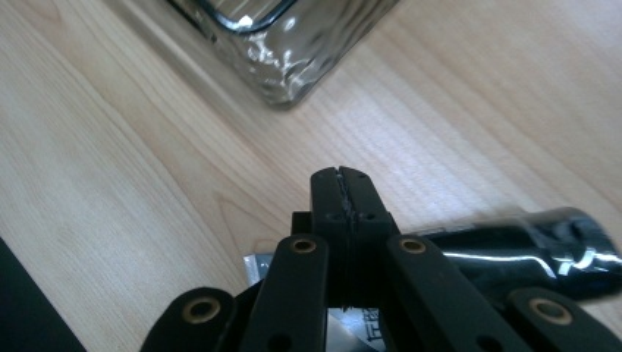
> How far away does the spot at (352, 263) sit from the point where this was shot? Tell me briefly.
Approximately 7.7 centimetres.
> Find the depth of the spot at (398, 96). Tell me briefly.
Around 16.4 centimetres.
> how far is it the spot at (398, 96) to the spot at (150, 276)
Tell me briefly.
Looks like 15.7 centimetres.
